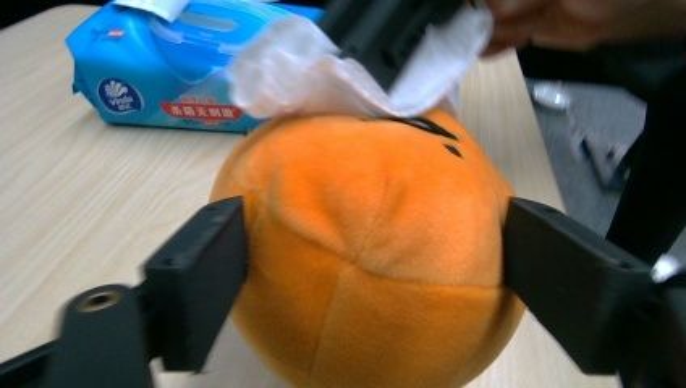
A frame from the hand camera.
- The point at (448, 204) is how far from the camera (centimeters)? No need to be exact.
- around 9 cm
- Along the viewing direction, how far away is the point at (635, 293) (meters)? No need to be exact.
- around 0.06 m
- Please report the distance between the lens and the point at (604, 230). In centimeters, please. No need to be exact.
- around 104 cm
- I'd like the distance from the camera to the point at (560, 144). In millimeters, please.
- around 1316 mm
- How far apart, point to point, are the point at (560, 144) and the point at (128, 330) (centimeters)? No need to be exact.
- around 154 cm
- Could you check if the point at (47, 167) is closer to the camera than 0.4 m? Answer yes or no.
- yes
